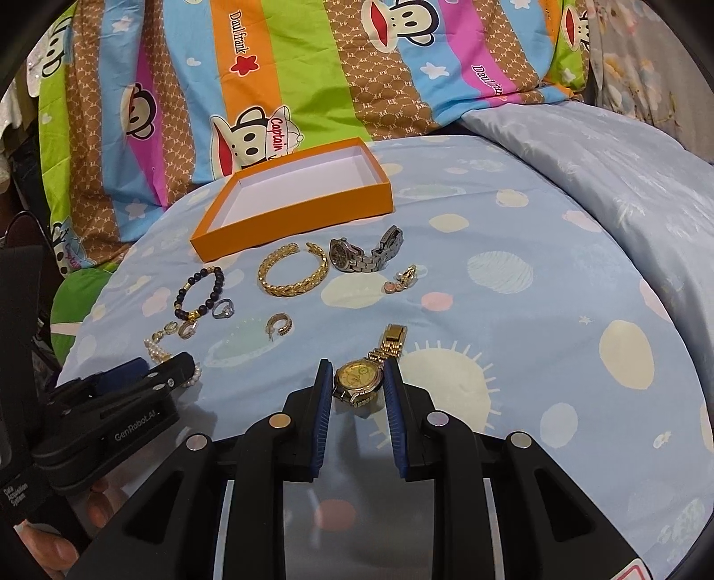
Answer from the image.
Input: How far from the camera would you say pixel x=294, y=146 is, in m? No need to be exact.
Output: 0.51 meters
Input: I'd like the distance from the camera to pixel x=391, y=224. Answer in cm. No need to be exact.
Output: 24 centimeters
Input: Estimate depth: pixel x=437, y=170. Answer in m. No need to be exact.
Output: 0.31 meters
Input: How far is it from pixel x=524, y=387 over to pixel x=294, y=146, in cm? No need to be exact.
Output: 58 centimeters
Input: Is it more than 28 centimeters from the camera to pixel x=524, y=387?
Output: No
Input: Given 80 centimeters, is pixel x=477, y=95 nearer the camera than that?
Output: Yes
